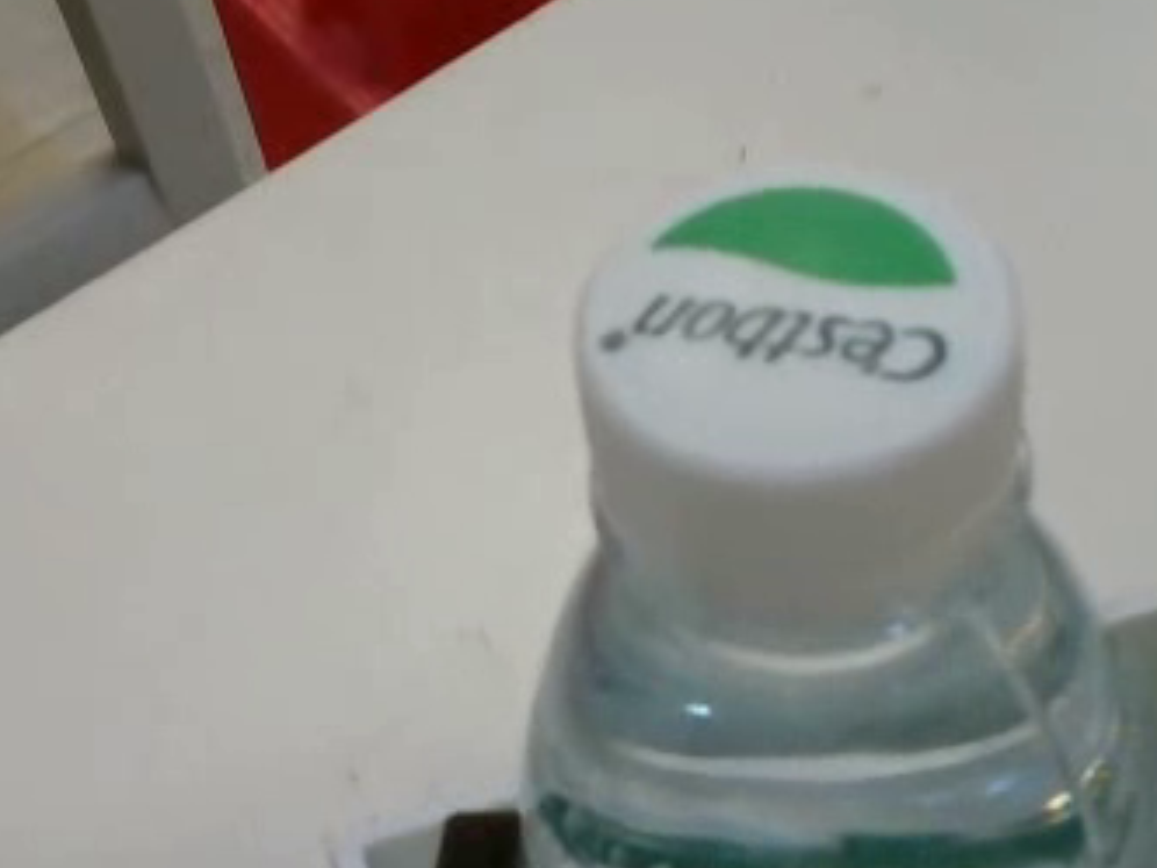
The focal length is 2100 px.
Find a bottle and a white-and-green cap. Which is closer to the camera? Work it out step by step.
Bottle: at (841, 848), depth ≈ 17.0 cm
White-and-green cap: at (799, 360), depth ≈ 14.8 cm
Comparison: 14.8 < 17.0
Closer: white-and-green cap
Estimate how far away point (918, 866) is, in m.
0.172
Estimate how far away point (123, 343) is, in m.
0.434
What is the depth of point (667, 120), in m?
0.455
